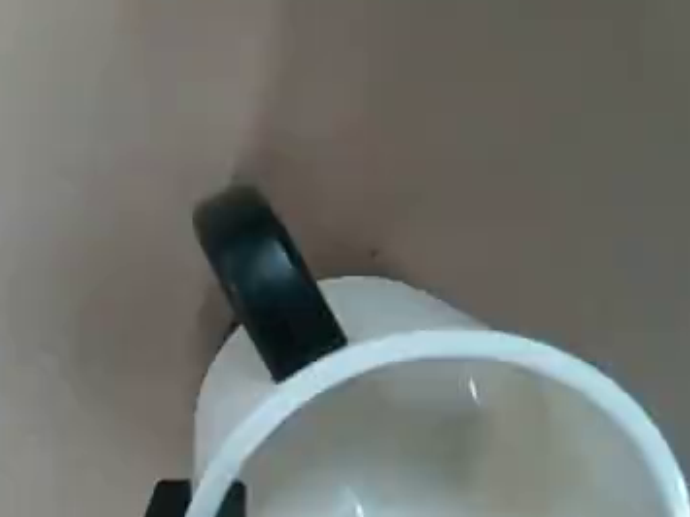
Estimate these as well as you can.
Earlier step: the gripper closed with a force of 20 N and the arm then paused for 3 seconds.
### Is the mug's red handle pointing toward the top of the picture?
The handle is black, not red.

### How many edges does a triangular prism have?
A triangular prism has nine edges.

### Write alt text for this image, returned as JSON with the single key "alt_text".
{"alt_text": "Close-up view from above of a white mug with a black handle on a plain surface"}

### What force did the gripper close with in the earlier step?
The gripper closed with a force of 20 N.

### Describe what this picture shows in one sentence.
A white mug with a black handle is seen close up from above, against a plain brownish-grey surface.

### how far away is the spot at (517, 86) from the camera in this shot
roughly 215 mm

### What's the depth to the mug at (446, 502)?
roughly 200 mm

